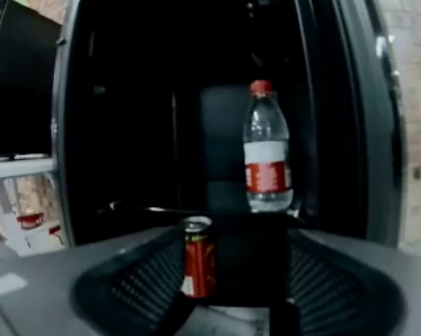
Distance of the surface at (150, 210) relative to the surface at (377, 13) in m? Digits only. -> 0.345
the depth at the surface at (150, 210) in m? Digits only. -> 0.308
How far back from the lens is the surface at (395, 146) in m? Digits only. -> 0.083
How far off is the surface at (224, 114) from whoever took this picture in m? Digits only. -> 0.494
How far away from the viewer does the surface at (283, 146) sit in m? Digits only. -> 0.239
